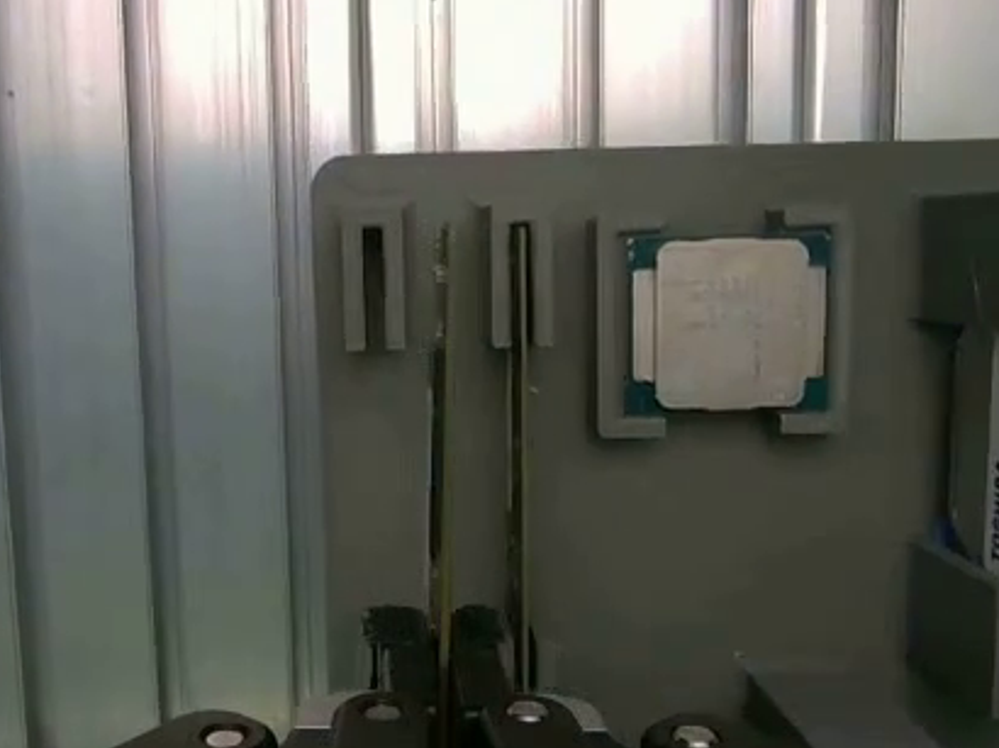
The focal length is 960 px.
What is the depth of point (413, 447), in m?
0.255
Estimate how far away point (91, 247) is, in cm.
26.5
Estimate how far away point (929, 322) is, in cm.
24.4
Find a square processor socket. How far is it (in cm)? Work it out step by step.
Pixel: (727, 310)
Opposite edges: (632, 322), (824, 322)
Span in pixels = 824 - 632 = 192 px
True span ≈ 4.8 cm
Depth = focal length × true span / span in pixels = 960 × 4.8 / 192 = 24.0 cm
